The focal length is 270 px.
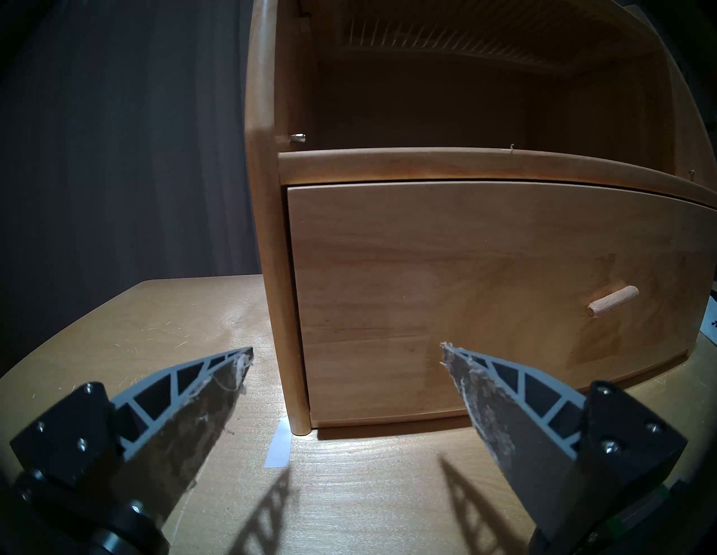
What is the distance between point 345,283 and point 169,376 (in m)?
0.083

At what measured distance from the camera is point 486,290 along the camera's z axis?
13.9 cm

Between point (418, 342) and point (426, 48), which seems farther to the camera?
point (426, 48)

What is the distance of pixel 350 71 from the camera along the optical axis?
0.350 m

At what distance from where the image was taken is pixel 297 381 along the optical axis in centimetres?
15.9

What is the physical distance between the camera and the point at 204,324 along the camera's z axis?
32.5cm

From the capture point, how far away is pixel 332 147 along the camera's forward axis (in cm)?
43.5

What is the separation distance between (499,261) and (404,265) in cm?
4.9

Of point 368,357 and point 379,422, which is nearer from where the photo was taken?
point 368,357

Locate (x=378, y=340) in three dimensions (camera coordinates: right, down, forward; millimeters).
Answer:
(13, 35, 146)

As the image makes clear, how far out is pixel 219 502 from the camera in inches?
4.95

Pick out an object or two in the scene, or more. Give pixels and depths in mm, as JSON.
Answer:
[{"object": "peg handle", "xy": [613, 301], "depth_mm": 140}]

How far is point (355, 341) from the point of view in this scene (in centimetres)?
14.6

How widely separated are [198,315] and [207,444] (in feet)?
1.056

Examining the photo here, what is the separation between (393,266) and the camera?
0.132m

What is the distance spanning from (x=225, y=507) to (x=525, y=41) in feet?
1.595

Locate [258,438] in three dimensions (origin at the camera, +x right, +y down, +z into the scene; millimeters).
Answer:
(-64, 108, 170)

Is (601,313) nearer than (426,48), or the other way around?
(601,313)
